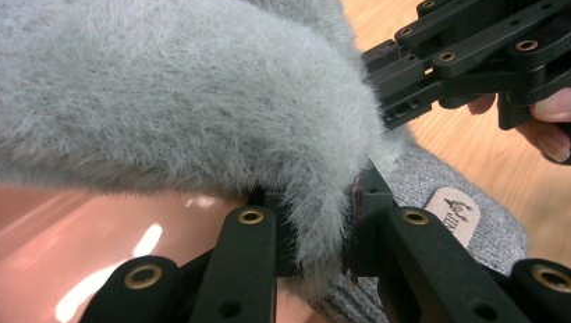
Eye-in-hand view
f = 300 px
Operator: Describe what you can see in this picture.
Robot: Black jointed gripper parts are around a fluffy grey item, with a grey knitted item, a shiny pink surface, a light wooden surface and part of a person's hand also in view.
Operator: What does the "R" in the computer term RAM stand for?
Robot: Random
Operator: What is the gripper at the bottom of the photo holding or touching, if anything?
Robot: It is gripping part of the fluffy grey material.
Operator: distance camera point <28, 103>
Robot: Point <28, 103> sits about 6.7 centimeters away.
